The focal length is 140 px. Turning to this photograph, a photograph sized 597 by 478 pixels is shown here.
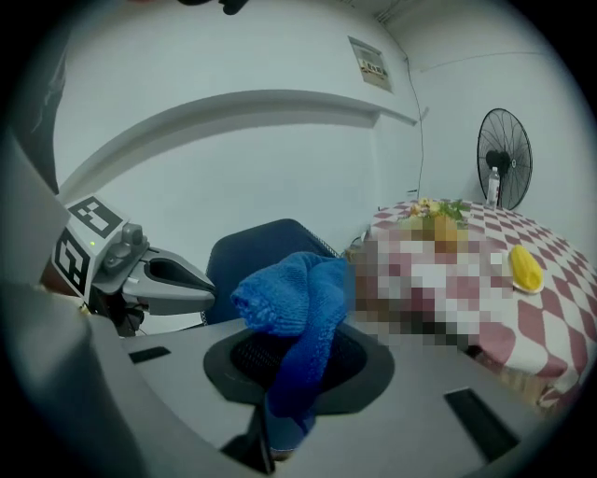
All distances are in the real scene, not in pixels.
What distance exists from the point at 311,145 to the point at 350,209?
2.044ft

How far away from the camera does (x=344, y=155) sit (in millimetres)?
1002

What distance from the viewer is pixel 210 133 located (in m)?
0.619

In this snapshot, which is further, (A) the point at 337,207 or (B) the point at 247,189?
(A) the point at 337,207

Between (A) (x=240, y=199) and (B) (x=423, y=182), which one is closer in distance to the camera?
(A) (x=240, y=199)

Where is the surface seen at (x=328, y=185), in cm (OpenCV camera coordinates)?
(21.7, -40.7, 103.2)

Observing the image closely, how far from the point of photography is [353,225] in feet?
4.119

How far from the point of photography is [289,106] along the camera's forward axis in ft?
2.391

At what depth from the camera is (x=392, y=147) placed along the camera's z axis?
1.080 m

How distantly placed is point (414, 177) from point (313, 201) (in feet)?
4.282

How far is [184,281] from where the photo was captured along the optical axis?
145 millimetres

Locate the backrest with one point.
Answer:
[271,246]

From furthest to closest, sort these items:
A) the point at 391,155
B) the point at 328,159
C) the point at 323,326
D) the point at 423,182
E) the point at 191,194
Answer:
1. the point at 423,182
2. the point at 391,155
3. the point at 328,159
4. the point at 191,194
5. the point at 323,326

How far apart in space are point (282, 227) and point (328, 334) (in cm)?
39.4

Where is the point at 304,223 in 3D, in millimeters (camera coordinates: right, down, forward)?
(30, -110, 1049)

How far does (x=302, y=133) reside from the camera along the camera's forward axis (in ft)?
2.709

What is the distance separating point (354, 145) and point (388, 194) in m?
0.634

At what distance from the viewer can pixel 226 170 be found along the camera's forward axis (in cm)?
72.7
